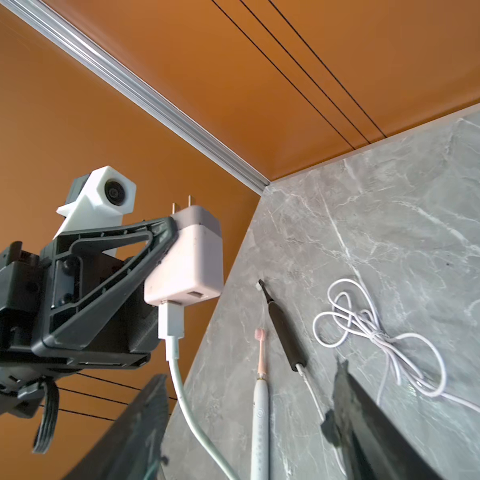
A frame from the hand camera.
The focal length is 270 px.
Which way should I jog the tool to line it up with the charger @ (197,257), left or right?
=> Left.
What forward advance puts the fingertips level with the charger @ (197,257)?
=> 2.2 in.
